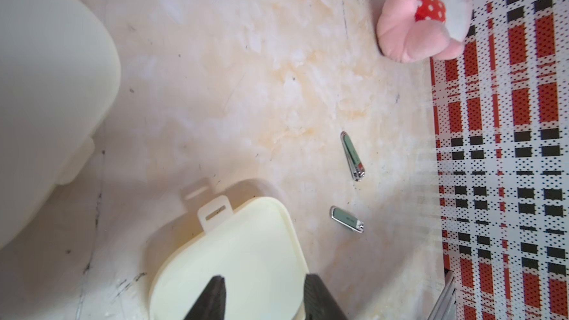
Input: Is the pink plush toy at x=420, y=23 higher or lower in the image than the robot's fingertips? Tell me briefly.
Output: In the image, the pink plush toy at x=420, y=23 appears higher than the robot's fingertips.
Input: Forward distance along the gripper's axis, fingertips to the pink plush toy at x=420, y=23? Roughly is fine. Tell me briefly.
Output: Estimated 24 cm.
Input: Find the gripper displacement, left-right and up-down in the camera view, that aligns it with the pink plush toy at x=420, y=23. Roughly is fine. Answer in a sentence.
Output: Move 19 cm right and 11 cm up to align with the pink plush toy at x=420, y=23.
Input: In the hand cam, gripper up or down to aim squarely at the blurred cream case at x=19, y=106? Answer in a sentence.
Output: Shift up, then it points at the blurred cream case at x=19, y=106.
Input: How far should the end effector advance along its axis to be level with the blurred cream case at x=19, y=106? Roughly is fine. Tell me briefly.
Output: 1 cm in the pointing direction.
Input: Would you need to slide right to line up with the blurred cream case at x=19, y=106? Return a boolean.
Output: False
